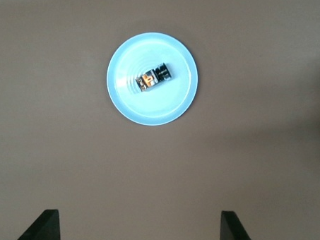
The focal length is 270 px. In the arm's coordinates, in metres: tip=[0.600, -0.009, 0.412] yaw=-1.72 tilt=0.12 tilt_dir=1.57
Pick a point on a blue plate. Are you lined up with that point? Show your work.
Blue plate: at (173, 101)
Spot straight below the gripper: (177, 130)
Gap right in the image ≈ -0.007 m
Gap up in the image ≈ 0.061 m
Image right, in the arm's axes = (cos(yaw), sin(yaw)) = (cos(-1.72), sin(-1.72)) = (-0.149, -0.989)
Image up, in the arm's axes = (-sin(yaw), cos(yaw)) = (0.989, -0.149)
Move = gap right × image right + gap up × image up = -0.007 × (-0.149, -0.989) + 0.061 × (0.989, -0.149) = (0.061, -0.002) m
Target = tip + move = (0.600, -0.009) + (0.061, -0.002) = (0.661, -0.011) m
Length of the move = √(0.061² + (-0.002)²) = 0.061 m
Lined up (within 0.02 m)? 0.061 ≥ 0.02, so no
